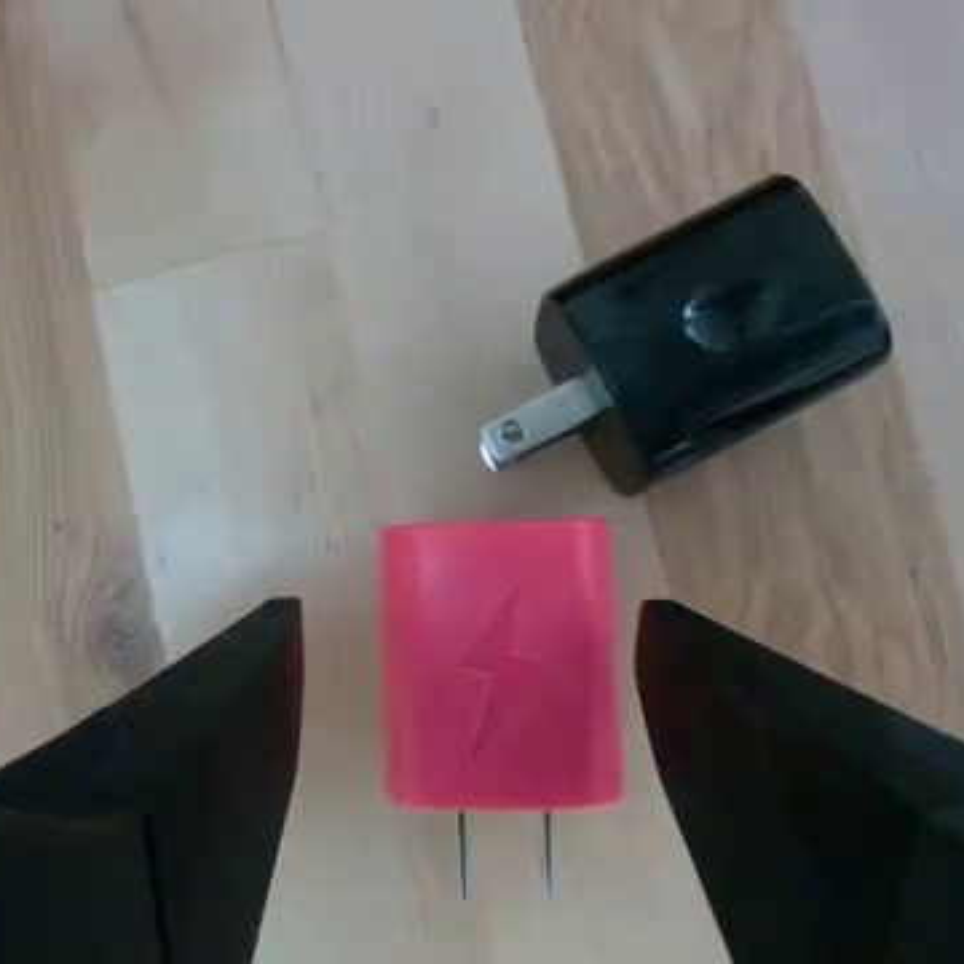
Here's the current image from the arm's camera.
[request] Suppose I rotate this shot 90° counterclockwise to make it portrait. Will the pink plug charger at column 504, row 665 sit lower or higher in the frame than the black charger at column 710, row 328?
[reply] lower
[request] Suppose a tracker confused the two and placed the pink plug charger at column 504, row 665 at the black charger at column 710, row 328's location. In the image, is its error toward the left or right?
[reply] right
